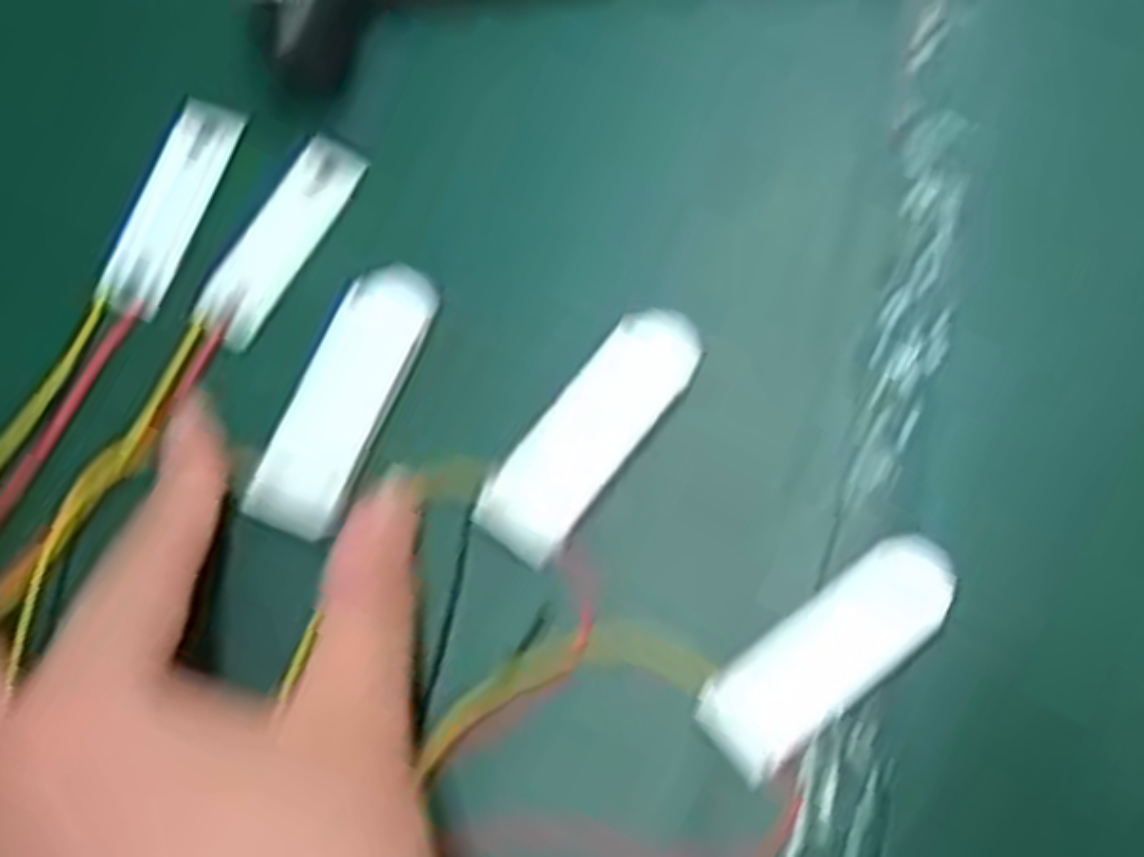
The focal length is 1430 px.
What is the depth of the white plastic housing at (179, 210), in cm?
34.6
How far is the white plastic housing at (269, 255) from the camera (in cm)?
34.2
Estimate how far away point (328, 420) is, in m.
0.32
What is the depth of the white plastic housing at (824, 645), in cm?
30.2
